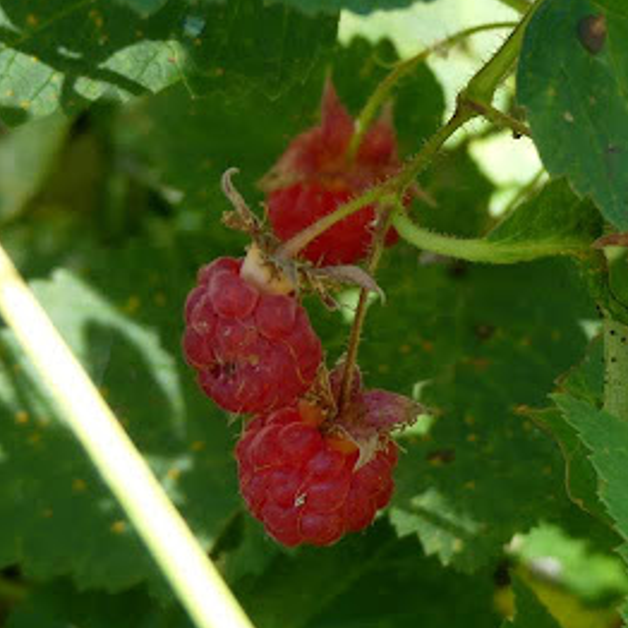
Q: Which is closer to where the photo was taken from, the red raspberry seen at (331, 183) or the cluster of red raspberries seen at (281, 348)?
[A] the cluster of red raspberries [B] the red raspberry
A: A
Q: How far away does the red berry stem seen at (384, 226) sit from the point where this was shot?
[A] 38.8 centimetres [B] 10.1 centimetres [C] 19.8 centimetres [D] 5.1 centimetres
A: C
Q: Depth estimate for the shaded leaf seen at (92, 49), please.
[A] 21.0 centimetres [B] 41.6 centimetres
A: A
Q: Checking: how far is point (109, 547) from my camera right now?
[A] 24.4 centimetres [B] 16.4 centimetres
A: A
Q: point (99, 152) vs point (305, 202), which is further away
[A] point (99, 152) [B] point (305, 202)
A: A
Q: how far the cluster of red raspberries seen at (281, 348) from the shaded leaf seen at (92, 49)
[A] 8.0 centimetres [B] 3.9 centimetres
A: B
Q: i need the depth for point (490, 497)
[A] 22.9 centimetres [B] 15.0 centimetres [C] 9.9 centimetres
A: A
